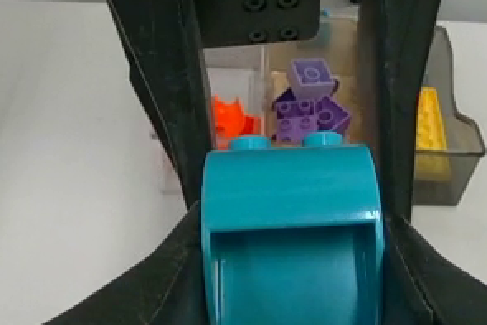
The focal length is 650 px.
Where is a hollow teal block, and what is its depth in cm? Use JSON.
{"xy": [291, 215], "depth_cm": 11.6}
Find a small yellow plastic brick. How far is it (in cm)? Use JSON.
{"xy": [431, 169], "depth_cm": 48.5}
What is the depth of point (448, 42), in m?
0.571
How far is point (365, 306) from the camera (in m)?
0.118
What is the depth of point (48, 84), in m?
0.566
